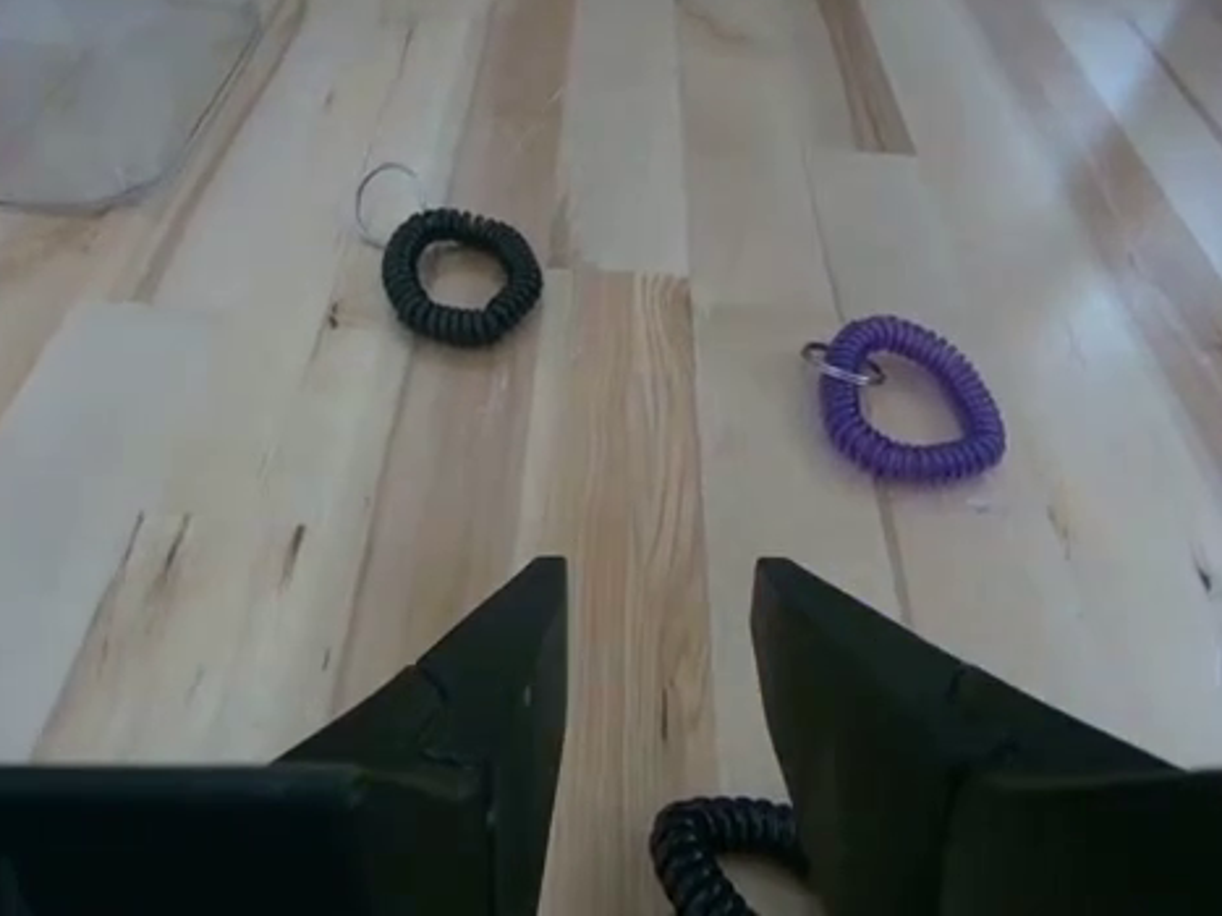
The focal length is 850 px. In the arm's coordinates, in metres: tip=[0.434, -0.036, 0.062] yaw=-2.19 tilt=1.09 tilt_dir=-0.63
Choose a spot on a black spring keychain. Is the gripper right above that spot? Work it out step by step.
Black spring keychain: at (731, 851)
Going straight down, the gripper lands at: (638, 800)
Gap right in the picture ≈ 0.016 m
Gap up in the picture ≈ -0.011 m
Picture right, in the arm's axes = (cos(yaw), sin(yaw)) = (cos(-2.19), sin(-2.19)) = (-0.580, -0.814)
Picture up, in the arm's axes = (-sin(yaw), cos(yaw)) = (0.814, -0.580)
Move = gap right · picture right + gap up · picture up = 0.016 · (-0.580, -0.814) + (-0.011) · (0.814, -0.580) = (-0.018, -0.007) m
Goal = tip + move = (0.434, -0.036) + (-0.018, -0.007) = (0.416, -0.043) m
Length of the move = √((-0.018)² + (-0.007)²) = 0.019 m
Lined up (within 0.02 m)? 0.019 < 0.02, so yes
